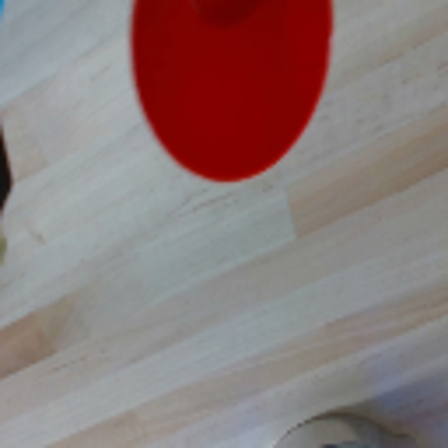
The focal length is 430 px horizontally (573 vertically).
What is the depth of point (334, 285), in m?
0.32
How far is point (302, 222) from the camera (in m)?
0.29
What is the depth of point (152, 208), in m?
0.29
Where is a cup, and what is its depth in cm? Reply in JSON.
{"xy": [232, 78], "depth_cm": 21.3}
